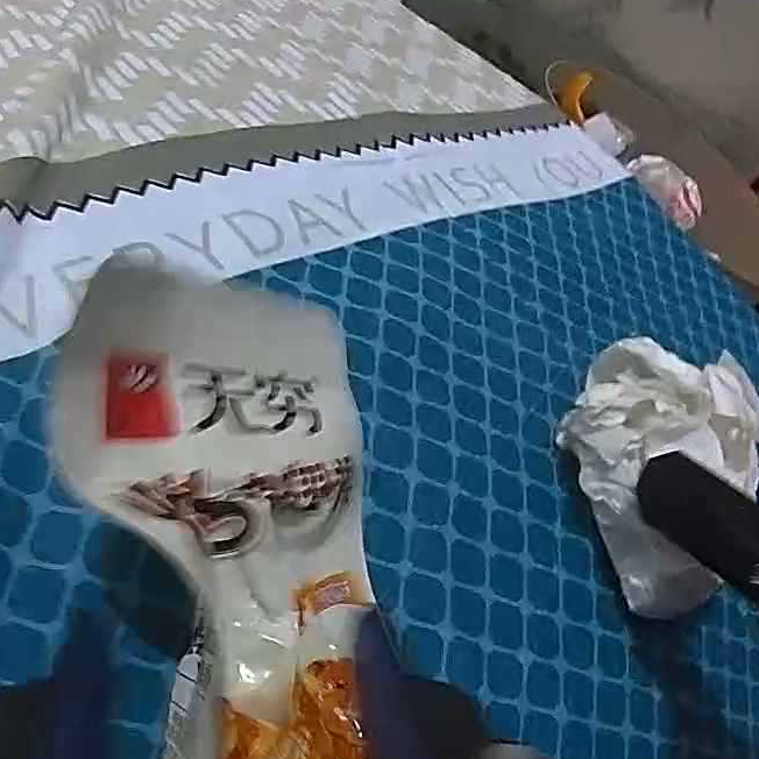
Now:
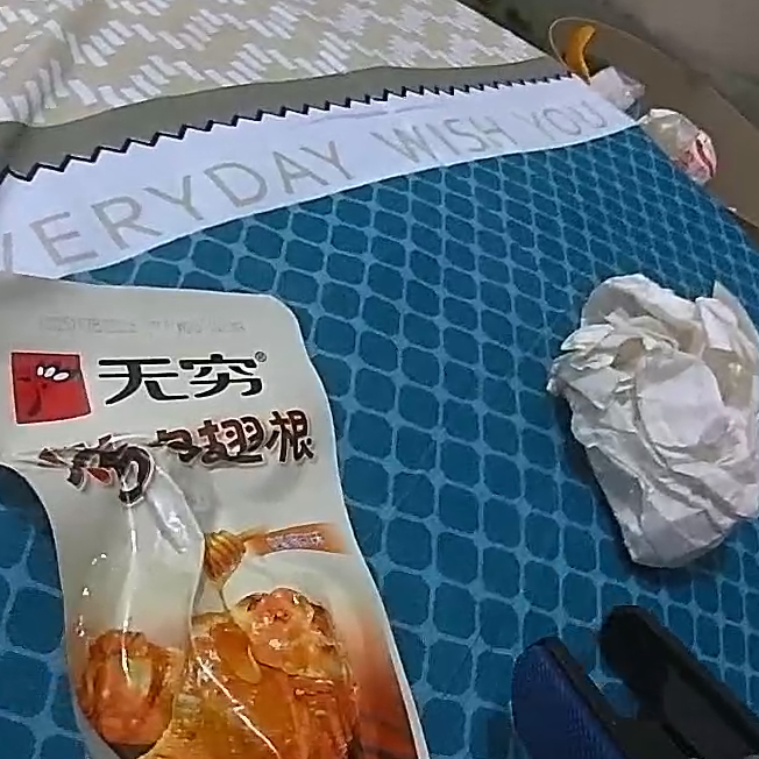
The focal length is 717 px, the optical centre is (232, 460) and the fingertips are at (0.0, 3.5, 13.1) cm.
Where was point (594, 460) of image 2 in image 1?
[599, 514]
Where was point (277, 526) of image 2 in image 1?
[316, 578]
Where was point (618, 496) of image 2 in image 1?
[621, 549]
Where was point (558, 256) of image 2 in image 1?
[559, 311]
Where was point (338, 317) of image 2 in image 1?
[355, 373]
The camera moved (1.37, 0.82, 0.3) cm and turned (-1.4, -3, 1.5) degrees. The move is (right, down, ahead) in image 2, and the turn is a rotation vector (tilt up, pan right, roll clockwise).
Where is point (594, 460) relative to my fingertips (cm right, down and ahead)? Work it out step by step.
Same point in image 1: (599, 514)
Lens distortion: too large to triangulate
Estimated depth ≈ 16.0 cm
Right of the camera ≈ 8.9 cm
Down from the camera ≈ 0.0 cm
Offset = (right, down, depth) − fingertips = (8.9, 0.0, 16.0) − (0.0, 3.5, 13.1) = (8.9, -3.5, 2.9) cm
Would closing now pinch that exact spot? no
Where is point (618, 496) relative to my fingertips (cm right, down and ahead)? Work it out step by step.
Same point in image 1: (621, 549)
Lens distortion: too large to triangulate
Estimated depth ≈ 15.5 cm
Right of the camera ≈ 9.3 cm
Down from the camera ≈ 0.9 cm
Offset = (right, down, depth) − fingertips = (9.3, 0.9, 15.5) − (0.0, 3.5, 13.1) = (9.3, -2.6, 2.4) cm
Would closing now pinch that exact spot? no
